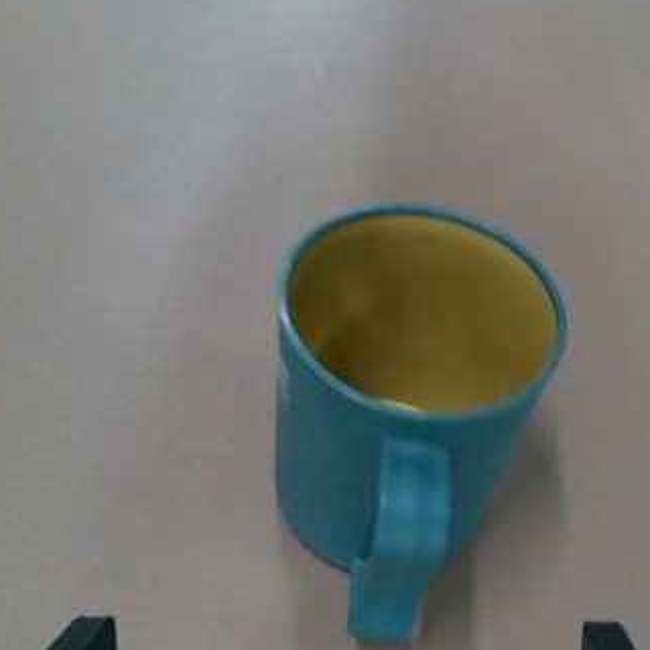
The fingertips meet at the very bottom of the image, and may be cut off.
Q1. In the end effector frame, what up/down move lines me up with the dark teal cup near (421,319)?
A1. Target offset 59 mm up.

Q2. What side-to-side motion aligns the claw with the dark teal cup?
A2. 16 mm to the right, roughly.

